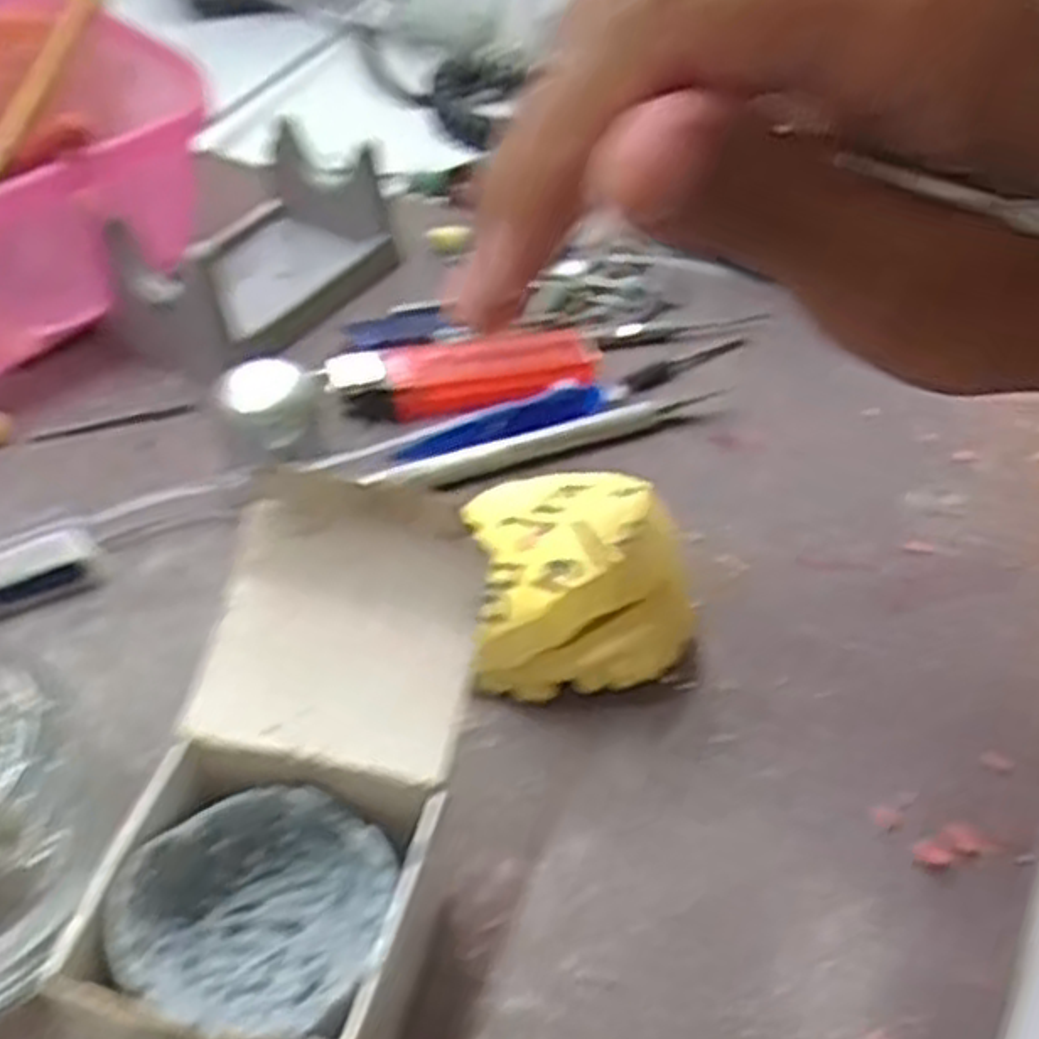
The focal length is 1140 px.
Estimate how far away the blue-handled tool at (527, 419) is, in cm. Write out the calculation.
Edges: (307, 467), (744, 343)
True size across the line of sight ~ 13.4 cm
Apparent size = sqrt((744 - 307)**2 + (467 - 343)**2) = 454 px
Depth = focal length * true size / apparent size = 1140 * 13.4 / 454 = 33.6 cm
